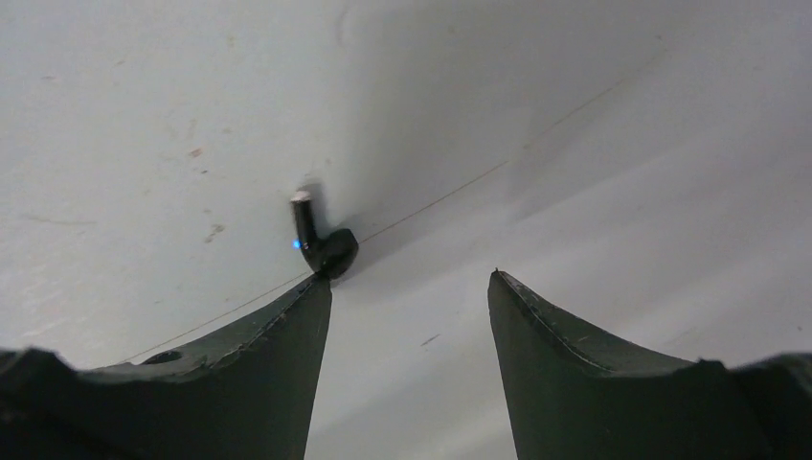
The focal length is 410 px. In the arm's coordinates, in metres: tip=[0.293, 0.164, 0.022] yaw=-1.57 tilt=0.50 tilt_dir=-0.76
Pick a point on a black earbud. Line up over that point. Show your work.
Black earbud: pixel (330, 253)
Spot straight below the gripper: (398, 262)
Offset right in the picture: about -0.026 m
Offset up in the picture: about 0.012 m
Picture right, in the arm's axes = (cos(yaw), sin(yaw)) = (cos(-1.57), sin(-1.57)) = (0.001, -1.000)
Picture up, in the arm's axes = (-sin(yaw), cos(yaw)) = (1.000, 0.001)
Move = offset right * picture right + offset up * picture up = -0.026 * (0.001, -1.000) + 0.012 * (1.000, 0.001) = (0.012, 0.026) m
New position = tip + move = (0.293, 0.164) + (0.012, 0.026) = (0.305, 0.190) m
Length of the move = sqrt(0.012^2 + 0.026^2) = 0.029 m
Lined up before the move (within 0.02 m)? 0.029 >= 0.02, so no
